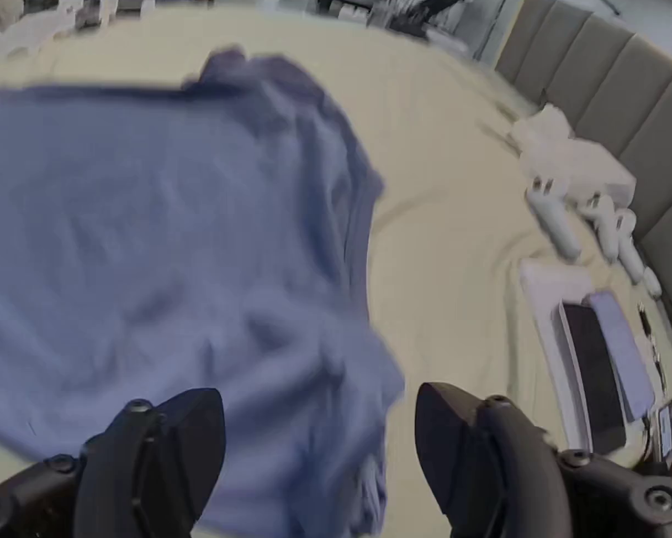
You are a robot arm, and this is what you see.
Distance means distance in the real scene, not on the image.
Operator: how far is it point (479, 157) to point (305, 98)
Robot: 26.5 cm.
Operator: how far is it point (567, 113) to point (86, 207)
Robot: 94.2 cm.
Operator: how far is it point (558, 151) to point (386, 327)
Robot: 48.8 cm.
Operator: Tell me the distance from the viewpoint to point (567, 113).
Robot: 58.0 cm.
Operator: Depth check: is point (558, 151) in front of point (305, 98) from the camera's point of view?
Robot: No.
Operator: point (86, 207) or point (479, 157) nearer to camera
Robot: Point (86, 207).
Operator: Can you tell how far point (385, 91) is from the camera?
Robot: 47.1 cm.
